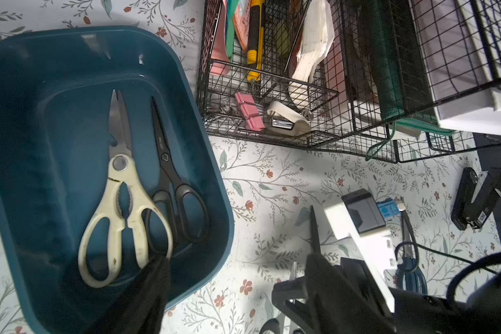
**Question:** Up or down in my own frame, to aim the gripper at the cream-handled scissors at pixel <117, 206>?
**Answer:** Go down.

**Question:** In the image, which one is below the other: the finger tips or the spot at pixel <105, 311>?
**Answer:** The spot at pixel <105, 311> appears below the finger tips in the image.

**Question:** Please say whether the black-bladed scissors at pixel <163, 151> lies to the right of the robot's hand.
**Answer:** No.

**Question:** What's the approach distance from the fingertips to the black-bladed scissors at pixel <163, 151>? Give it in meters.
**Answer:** About 0.159 m.

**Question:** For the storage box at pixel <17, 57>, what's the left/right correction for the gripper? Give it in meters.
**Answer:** About 0.195 m to the left.

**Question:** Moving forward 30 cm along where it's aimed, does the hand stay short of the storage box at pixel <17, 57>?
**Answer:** No.

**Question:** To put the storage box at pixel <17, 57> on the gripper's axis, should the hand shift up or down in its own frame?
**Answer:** To aim directly at the storage box at pixel <17, 57>, the end effector must shift, in its own frame, up.

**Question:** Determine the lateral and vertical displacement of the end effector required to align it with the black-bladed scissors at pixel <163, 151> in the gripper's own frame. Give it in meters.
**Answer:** You'd move 0.086 m to the left and 0.030 m down.

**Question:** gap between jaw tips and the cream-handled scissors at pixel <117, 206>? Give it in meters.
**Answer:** roughly 0.177 m

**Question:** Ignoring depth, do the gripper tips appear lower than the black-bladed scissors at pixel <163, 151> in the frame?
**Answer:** Yes.

